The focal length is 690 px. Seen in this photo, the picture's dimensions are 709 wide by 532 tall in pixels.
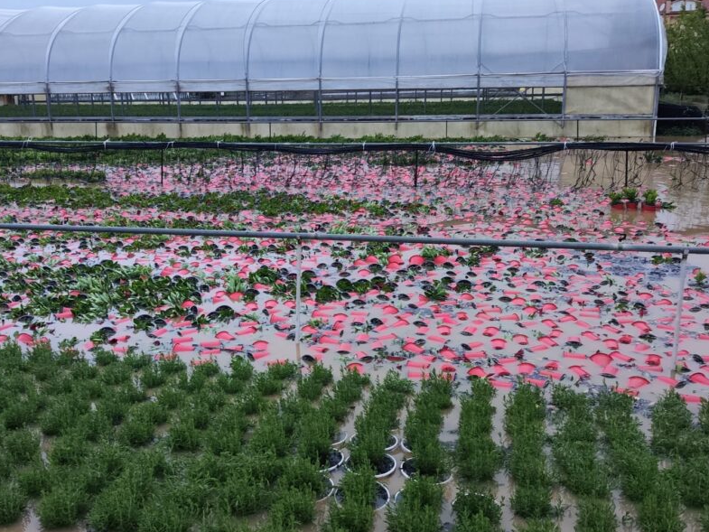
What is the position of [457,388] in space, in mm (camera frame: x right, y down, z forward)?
(788, 943, 5488)

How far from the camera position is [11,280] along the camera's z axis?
7.89 metres

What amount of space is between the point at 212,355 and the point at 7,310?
8.58 ft

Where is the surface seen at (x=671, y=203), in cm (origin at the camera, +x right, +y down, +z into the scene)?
(572, -115, 1292)

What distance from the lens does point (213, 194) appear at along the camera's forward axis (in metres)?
13.8

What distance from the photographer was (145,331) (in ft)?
21.6

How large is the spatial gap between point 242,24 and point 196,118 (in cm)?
409

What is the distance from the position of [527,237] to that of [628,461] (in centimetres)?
608

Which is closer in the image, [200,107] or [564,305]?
[564,305]

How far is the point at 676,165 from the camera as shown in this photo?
710 inches

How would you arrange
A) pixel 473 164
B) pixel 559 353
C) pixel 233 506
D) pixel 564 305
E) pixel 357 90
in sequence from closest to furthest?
pixel 233 506, pixel 559 353, pixel 564 305, pixel 473 164, pixel 357 90

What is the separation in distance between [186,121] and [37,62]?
6.94 metres

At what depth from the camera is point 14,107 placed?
1126 inches

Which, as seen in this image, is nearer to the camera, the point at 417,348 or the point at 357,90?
the point at 417,348

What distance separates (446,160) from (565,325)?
12028mm

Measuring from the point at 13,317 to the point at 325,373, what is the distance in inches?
138

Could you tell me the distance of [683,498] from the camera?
4.04 meters

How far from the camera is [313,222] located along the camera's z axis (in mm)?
11520

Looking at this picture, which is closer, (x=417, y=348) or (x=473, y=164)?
(x=417, y=348)

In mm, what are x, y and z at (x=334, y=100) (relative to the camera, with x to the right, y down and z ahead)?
(-762, -6293, 25906)

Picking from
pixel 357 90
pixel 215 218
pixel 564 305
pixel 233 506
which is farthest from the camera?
pixel 357 90

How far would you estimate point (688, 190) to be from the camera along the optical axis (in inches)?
583

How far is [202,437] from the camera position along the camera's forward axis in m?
4.51
